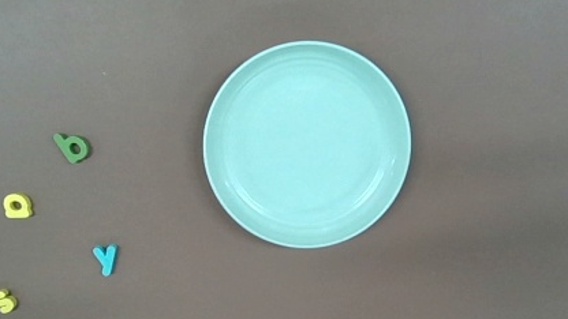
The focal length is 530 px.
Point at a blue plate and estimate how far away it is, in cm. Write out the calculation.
Pixel: (307, 124)
Endpoints: (204, 144), (410, 144)
Size in pixels = 410 - 204 = 206 px
True size ≈ 19.8 cm
Depth = focal length * true size / size in pixels = 530 * 19.8 / 206 = 50.9 cm
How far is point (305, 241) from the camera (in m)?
0.539
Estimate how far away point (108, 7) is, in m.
0.486
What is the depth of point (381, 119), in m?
0.513
